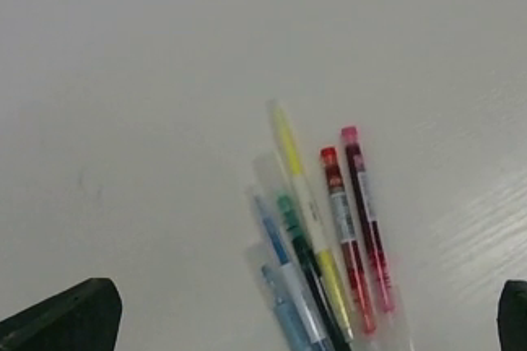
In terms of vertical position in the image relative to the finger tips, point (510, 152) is further up.
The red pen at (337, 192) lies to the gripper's right.
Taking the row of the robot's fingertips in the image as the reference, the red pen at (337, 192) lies above it.
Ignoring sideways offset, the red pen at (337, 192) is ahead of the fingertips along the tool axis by 16.5 centimeters.
